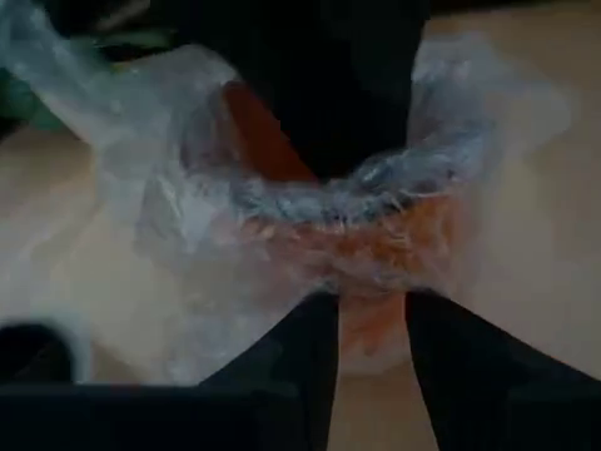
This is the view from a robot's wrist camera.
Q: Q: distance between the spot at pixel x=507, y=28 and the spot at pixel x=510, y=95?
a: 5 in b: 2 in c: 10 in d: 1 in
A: a
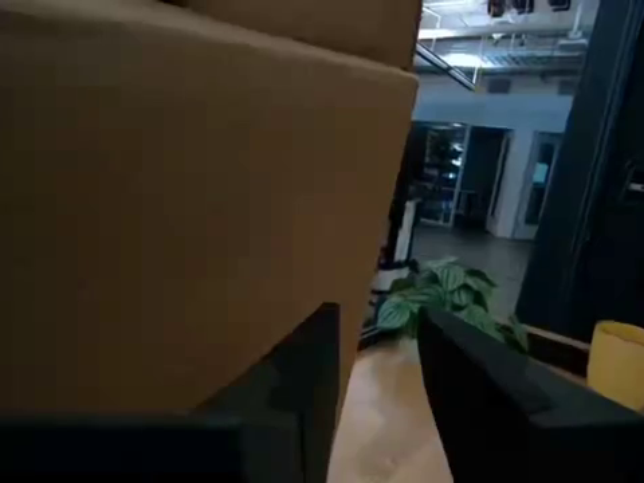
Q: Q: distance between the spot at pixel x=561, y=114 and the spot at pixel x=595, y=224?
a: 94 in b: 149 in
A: b
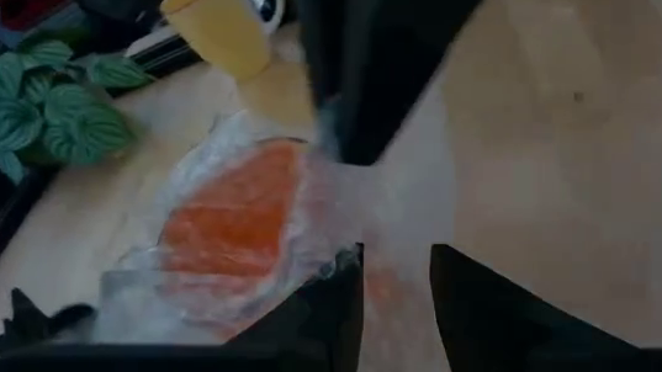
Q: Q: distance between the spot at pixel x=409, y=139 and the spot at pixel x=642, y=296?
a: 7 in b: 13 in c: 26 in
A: a
